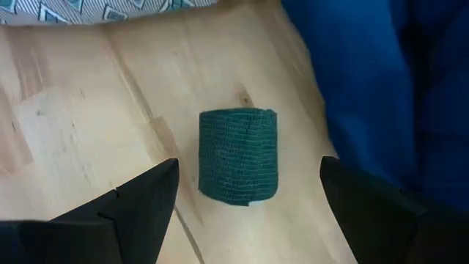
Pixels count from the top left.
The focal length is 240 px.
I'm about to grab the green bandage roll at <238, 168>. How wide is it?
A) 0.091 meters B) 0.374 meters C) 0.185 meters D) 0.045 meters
D) 0.045 meters

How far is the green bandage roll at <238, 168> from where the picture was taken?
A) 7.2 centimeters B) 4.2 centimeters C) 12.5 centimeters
C) 12.5 centimeters

